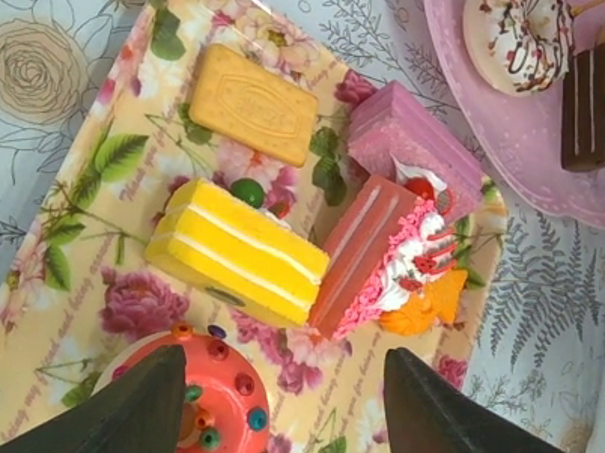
Using the usual image convention with the origin at the top-left corner, which has a greater row index: the sprinkled donut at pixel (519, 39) or the yellow cake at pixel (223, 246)? the yellow cake
In a per-half count of items, which half's total, left or right, does the sprinkled donut not add to? left
Suppose the arm on whichever side of the frame is closer handles the sprinkled donut. Is that the right-side arm? yes
